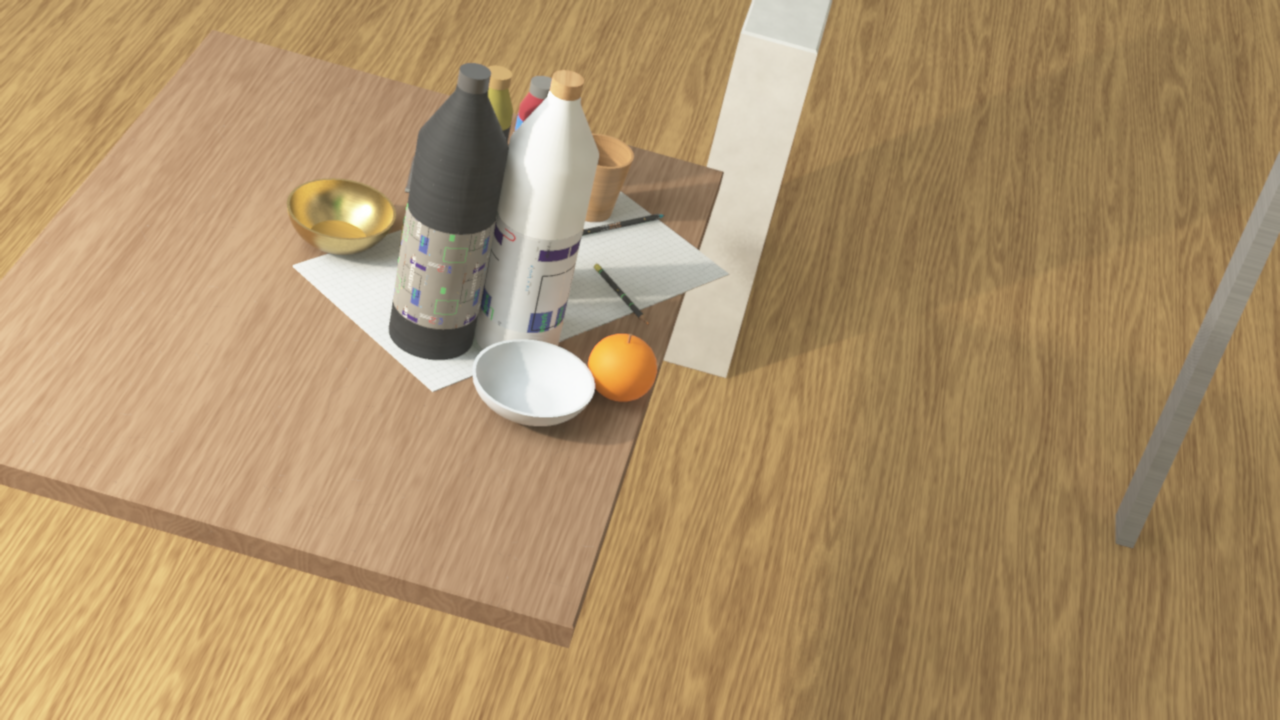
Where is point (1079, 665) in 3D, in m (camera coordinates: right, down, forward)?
(0.691, 0.480, 3.198)

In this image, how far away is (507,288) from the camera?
2.02 m

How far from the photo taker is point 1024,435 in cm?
365.4

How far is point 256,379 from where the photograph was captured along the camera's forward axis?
1976mm

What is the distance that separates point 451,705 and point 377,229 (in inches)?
36.54

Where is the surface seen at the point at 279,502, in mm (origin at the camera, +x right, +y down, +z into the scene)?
(-327, 129, 1845)

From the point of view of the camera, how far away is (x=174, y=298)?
2.05 m

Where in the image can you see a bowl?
[340,215]

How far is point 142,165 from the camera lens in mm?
2226

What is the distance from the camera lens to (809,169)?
4.25 metres

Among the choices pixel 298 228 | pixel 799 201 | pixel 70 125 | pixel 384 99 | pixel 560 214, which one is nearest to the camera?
pixel 560 214

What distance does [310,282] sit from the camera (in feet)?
6.95

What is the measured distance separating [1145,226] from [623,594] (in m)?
1.76

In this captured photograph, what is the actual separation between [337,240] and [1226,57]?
11.566 ft

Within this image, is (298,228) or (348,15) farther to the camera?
(348,15)

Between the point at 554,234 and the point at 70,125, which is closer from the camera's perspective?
the point at 554,234

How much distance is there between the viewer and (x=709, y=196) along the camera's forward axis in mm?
2407

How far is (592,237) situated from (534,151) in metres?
0.36
